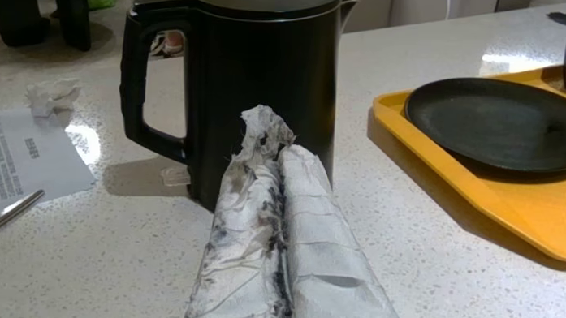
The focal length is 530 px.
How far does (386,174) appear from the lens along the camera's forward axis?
0.55 metres

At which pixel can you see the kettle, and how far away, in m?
[257, 73], 0.402 m

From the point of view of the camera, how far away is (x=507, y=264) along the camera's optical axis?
0.45 metres

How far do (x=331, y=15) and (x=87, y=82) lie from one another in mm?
413

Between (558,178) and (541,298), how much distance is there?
0.18 metres

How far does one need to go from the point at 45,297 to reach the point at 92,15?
10.349ft

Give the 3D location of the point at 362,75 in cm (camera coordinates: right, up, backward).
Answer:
(10.3, 11.1, -74.2)

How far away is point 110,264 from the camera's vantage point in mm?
415

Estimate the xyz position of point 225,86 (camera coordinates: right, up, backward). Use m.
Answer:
(-0.047, 0.056, -0.412)

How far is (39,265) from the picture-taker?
40.8cm

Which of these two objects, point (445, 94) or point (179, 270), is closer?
point (179, 270)

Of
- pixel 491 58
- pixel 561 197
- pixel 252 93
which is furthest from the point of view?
pixel 491 58

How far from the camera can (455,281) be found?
425 mm

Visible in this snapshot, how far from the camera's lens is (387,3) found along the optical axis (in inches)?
95.66

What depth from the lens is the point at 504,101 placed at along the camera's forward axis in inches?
26.02

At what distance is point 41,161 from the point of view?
532mm

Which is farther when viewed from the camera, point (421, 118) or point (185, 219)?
point (421, 118)

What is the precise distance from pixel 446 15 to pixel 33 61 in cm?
196.5
